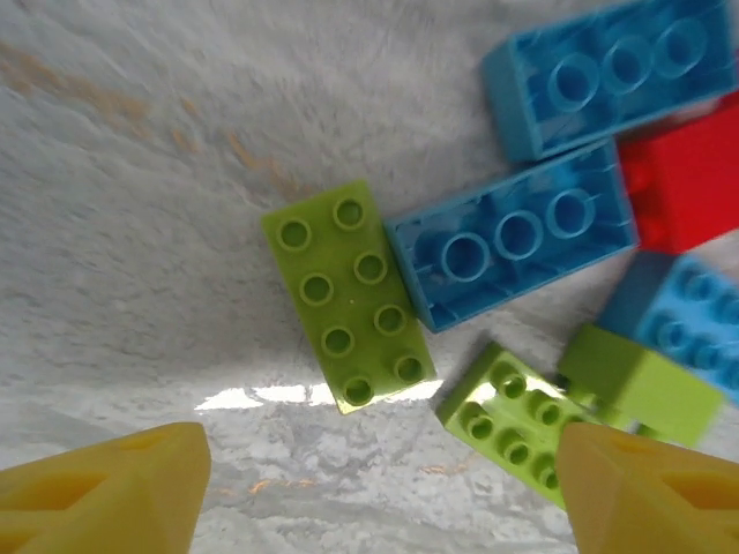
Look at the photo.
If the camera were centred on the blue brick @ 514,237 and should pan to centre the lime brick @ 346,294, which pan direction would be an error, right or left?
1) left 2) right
2

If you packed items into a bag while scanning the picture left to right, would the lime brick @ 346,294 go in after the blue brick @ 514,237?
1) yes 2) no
2

